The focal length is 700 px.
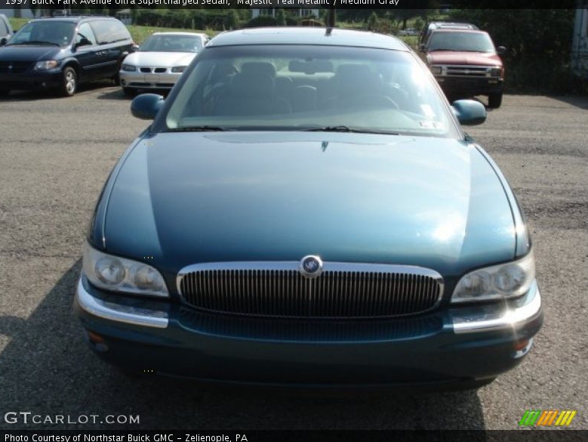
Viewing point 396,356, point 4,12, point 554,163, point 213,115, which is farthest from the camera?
point 4,12

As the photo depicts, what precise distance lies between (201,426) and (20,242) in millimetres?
2943

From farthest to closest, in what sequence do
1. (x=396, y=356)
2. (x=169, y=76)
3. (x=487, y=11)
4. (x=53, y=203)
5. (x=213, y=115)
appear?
(x=487, y=11) → (x=169, y=76) → (x=53, y=203) → (x=213, y=115) → (x=396, y=356)

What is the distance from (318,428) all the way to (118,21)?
16665mm

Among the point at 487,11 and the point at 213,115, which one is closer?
the point at 213,115

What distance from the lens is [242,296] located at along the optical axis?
8.59ft

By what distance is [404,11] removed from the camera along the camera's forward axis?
261 feet

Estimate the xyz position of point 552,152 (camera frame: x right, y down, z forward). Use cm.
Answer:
(349, -92, 947)

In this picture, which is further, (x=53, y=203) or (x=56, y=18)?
(x=56, y=18)

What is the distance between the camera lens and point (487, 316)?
2668 mm

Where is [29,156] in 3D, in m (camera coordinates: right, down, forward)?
(-3.23, -0.78, 8.60)

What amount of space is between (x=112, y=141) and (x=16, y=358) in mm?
6612

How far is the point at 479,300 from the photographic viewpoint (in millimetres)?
2703

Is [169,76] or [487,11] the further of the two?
[487,11]

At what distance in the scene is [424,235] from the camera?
9.01 ft

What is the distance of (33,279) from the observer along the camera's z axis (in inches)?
178

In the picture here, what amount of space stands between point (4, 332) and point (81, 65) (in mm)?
12803

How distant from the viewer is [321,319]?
8.63 ft

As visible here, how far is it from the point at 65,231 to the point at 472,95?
11972mm

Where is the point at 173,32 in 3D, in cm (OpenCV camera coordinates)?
(-284, -444, 1663)

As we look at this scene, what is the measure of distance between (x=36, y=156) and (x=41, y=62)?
6704mm

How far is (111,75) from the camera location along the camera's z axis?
1698 cm

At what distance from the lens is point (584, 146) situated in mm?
10045
